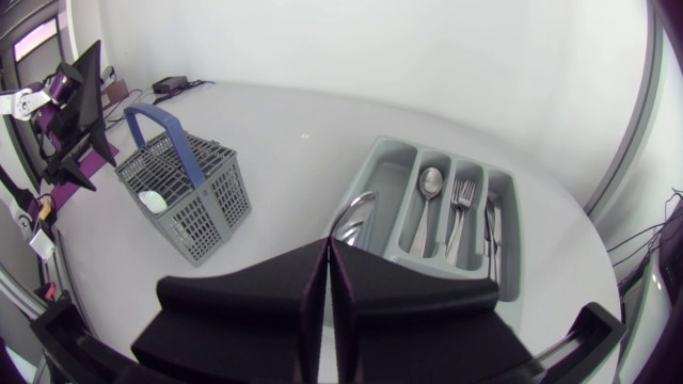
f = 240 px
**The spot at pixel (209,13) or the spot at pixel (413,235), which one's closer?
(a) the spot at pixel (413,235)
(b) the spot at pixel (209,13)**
a

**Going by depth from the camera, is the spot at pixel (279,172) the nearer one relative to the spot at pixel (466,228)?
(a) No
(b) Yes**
a

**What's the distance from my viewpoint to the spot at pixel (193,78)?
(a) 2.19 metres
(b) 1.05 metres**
b

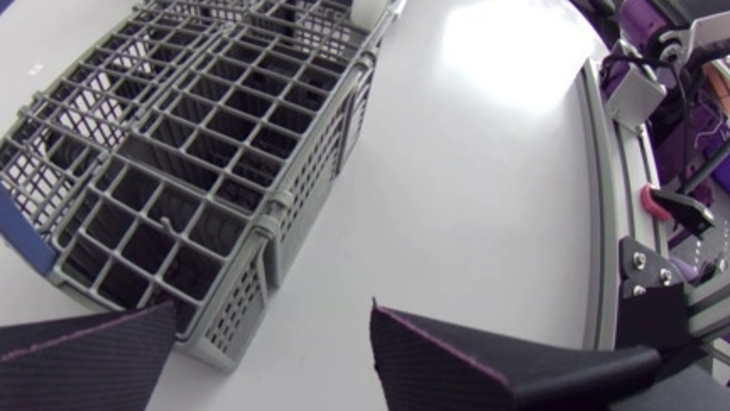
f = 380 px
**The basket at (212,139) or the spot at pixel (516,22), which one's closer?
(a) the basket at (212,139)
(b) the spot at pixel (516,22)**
a

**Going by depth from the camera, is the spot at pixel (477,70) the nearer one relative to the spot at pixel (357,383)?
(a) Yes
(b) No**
b

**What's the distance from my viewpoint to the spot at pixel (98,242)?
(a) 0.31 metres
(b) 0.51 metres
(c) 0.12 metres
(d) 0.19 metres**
c

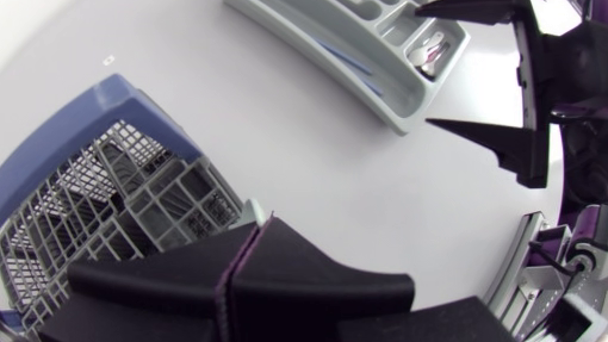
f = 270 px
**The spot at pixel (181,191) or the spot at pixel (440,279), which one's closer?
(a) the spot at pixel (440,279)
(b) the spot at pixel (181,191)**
b

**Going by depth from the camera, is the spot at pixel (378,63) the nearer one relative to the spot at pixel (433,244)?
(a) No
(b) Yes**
a

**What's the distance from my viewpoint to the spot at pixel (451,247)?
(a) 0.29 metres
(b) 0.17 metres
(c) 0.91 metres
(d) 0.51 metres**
a

